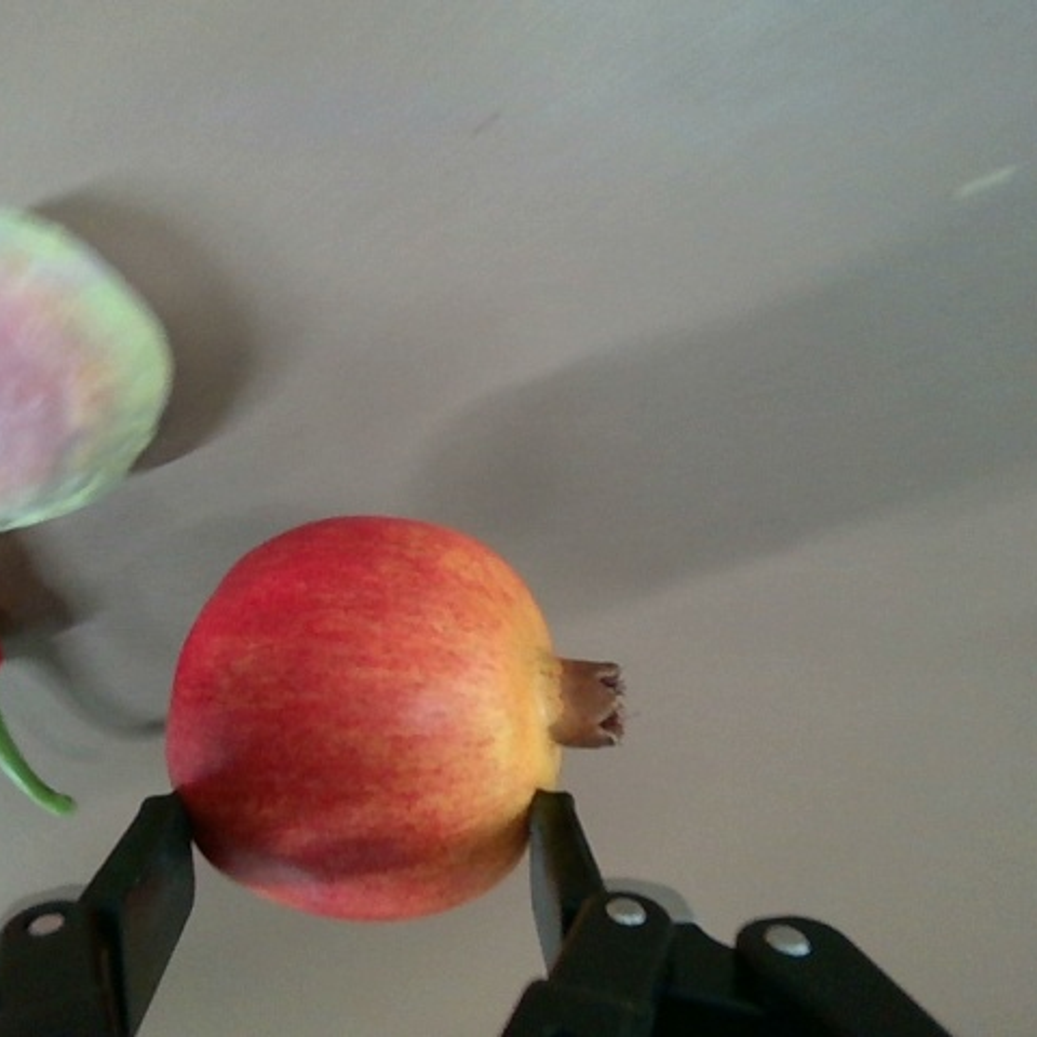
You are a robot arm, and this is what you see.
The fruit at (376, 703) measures 7.1 cm across.
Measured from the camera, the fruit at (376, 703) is 13.5 cm away.
